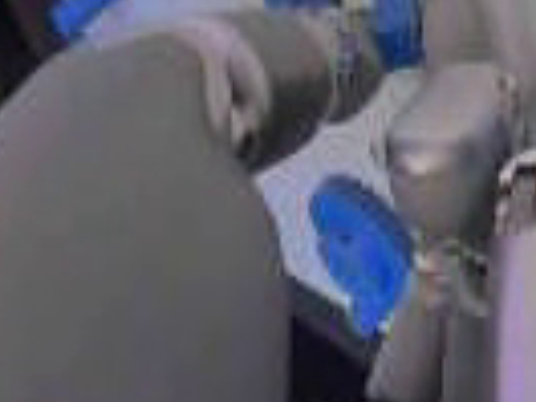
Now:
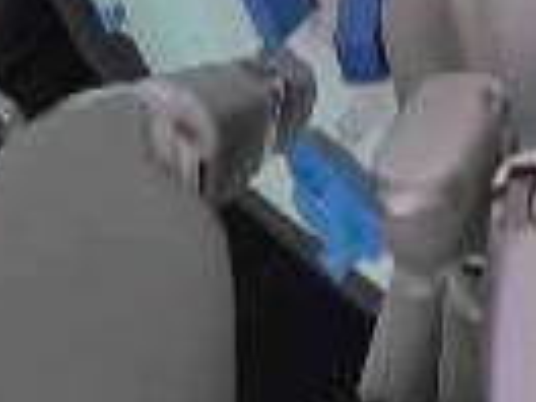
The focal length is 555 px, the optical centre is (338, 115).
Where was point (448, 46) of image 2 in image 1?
[484, 31]
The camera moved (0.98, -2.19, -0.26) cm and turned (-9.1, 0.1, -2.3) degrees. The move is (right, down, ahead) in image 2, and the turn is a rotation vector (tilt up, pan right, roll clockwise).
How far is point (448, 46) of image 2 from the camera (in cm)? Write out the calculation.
Same point in image 1: (484, 31)
Lens distortion: too large to triangulate
Estimated depth ≈ 12.7 cm
